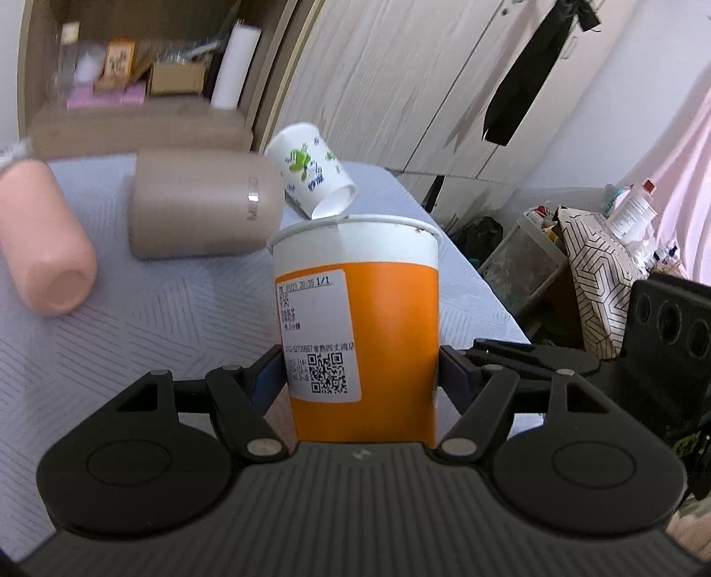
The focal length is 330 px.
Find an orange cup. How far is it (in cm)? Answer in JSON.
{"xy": [355, 319], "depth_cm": 11.0}
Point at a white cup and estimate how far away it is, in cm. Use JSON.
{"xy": [310, 169], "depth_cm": 28.4}
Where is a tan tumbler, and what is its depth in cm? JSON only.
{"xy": [205, 203], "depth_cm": 18.4}
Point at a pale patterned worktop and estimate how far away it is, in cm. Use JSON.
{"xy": [110, 337], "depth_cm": 15.7}
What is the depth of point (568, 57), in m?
0.74
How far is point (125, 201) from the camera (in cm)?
22.4
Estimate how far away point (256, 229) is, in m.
0.21
